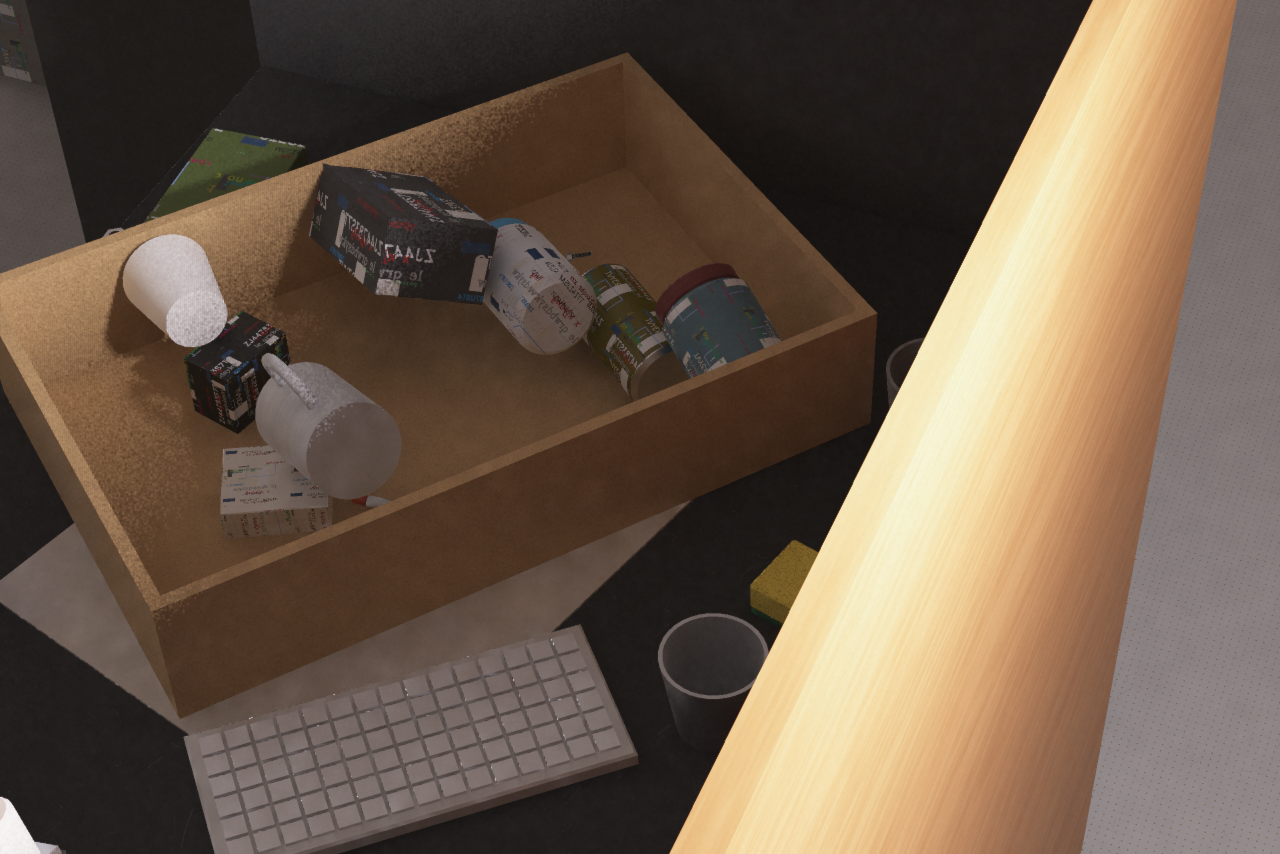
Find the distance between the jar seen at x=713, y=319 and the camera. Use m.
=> 1.83 m
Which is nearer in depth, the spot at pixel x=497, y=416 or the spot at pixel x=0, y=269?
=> the spot at pixel x=497, y=416
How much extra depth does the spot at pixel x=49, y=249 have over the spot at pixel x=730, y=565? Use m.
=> 1.59 m
